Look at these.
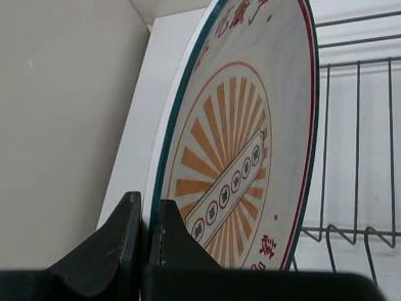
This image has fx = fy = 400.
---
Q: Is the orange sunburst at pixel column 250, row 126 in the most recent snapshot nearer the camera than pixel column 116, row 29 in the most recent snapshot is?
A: yes
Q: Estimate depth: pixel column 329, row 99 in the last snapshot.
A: 46.7cm
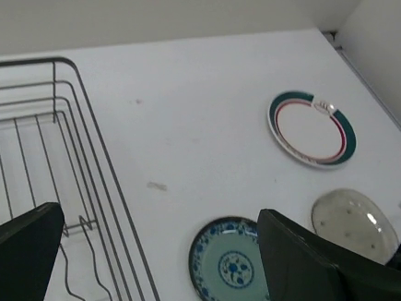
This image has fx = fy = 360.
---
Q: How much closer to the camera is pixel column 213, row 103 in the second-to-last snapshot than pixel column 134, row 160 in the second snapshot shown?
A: 37.9cm
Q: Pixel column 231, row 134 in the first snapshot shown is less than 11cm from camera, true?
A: no
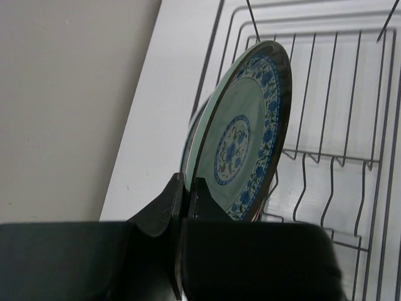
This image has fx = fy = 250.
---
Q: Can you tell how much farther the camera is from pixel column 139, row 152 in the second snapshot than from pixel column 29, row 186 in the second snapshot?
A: 8.6cm
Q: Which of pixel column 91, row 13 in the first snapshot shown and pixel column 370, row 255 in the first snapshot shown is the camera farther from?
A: pixel column 91, row 13 in the first snapshot shown
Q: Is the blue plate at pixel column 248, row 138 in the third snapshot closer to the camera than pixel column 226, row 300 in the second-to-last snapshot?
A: yes
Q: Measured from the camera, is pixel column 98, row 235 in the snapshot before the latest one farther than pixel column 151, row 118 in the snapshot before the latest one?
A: no
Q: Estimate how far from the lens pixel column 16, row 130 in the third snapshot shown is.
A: 34.7cm
